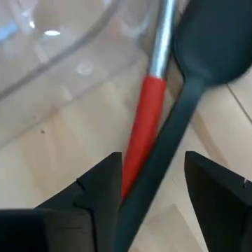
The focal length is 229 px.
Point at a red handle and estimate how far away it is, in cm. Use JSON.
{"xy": [144, 119], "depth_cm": 17.4}
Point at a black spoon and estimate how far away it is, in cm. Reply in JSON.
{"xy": [222, 31], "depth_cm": 18.3}
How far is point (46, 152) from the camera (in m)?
0.187
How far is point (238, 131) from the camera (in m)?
0.182
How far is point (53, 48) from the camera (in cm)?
19.7
